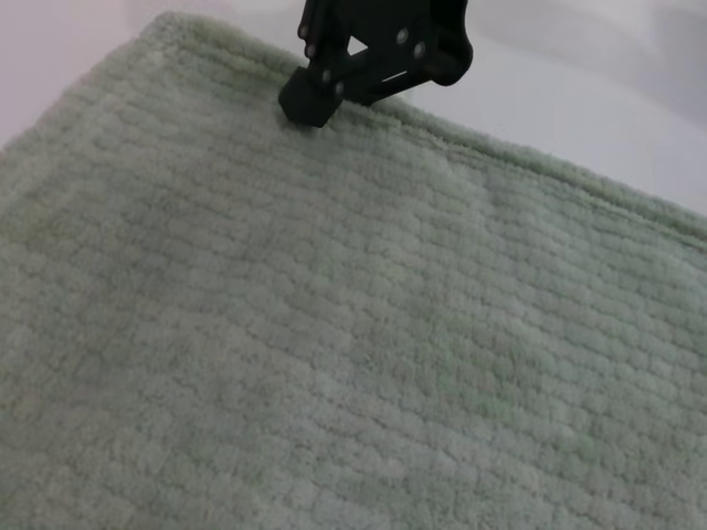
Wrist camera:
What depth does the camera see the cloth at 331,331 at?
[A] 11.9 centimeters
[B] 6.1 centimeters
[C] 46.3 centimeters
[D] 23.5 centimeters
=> [D]
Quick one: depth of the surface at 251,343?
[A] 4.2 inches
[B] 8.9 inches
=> [B]
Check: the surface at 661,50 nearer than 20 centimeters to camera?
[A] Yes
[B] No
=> [B]
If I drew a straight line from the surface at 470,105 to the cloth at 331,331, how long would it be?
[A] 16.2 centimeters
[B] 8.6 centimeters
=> [A]
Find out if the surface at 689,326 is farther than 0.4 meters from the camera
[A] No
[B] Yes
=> [A]
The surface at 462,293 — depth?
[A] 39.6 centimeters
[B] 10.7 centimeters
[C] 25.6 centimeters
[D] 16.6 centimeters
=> [C]
